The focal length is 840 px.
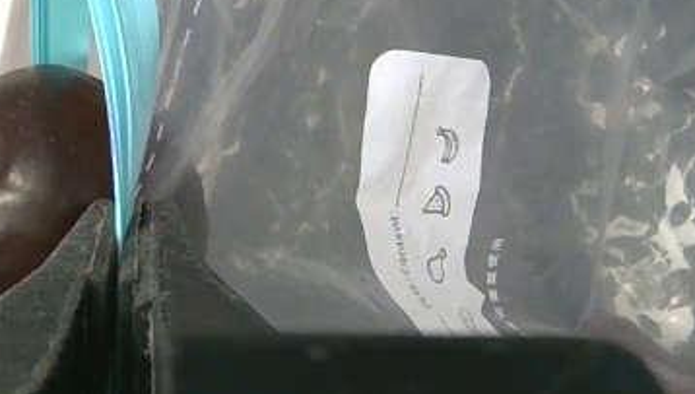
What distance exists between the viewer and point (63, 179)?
0.468 ft

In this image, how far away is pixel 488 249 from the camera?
359 mm

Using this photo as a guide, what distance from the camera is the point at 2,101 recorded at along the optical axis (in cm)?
14.8

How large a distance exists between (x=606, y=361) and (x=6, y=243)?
0.413ft

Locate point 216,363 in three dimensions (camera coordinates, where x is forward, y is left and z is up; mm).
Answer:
(39, 6, -8)

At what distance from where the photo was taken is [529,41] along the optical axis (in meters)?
0.368

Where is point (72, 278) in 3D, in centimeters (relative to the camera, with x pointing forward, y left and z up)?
(10.2, 3.4, -1.0)

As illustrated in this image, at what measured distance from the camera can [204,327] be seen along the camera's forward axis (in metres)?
0.089

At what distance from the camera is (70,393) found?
7.7 centimetres

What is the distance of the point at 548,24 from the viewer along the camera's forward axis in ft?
1.205

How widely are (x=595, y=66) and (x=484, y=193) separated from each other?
0.068 meters

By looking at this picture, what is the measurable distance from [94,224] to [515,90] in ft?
0.873

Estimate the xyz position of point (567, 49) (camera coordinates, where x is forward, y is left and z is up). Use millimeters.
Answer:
(366, -88, 61)

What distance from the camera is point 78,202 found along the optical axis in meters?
0.142

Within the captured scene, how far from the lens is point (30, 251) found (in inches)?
5.58
